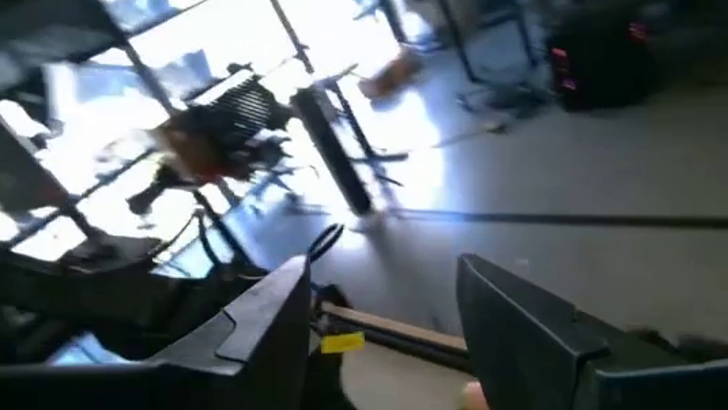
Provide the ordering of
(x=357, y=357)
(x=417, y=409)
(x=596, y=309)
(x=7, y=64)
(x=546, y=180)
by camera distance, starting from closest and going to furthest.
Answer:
(x=417, y=409) < (x=357, y=357) < (x=596, y=309) < (x=546, y=180) < (x=7, y=64)

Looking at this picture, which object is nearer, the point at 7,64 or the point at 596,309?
the point at 596,309

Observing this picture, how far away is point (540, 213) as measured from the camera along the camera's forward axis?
213.4 cm

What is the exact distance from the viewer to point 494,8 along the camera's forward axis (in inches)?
156.13

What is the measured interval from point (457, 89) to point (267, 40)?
1870 mm

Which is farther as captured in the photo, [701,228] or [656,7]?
[656,7]

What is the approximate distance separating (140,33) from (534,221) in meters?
3.196

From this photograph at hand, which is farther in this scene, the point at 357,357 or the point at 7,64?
the point at 7,64

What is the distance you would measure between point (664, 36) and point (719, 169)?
49.02 inches

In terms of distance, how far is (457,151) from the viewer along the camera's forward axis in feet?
10.043

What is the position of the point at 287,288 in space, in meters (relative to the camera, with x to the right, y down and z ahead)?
(-0.014, 0.016, 0.083)

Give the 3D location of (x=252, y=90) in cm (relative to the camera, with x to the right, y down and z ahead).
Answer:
(-61.7, -63.0, 240.2)

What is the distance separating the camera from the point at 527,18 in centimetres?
319.1

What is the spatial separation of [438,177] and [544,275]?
47.71 inches

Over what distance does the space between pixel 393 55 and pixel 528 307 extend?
5405 millimetres

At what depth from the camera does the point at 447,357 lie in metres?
0.561

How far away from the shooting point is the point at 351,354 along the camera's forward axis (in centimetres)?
65.3

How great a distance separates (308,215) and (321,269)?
0.742 metres

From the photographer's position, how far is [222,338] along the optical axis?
2.53 inches

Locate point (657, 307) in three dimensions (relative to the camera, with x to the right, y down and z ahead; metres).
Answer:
(0.961, 0.334, 1.467)

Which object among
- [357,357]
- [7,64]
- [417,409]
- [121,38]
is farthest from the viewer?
[121,38]

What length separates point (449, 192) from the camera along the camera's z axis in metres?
2.667

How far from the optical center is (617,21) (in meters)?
2.366
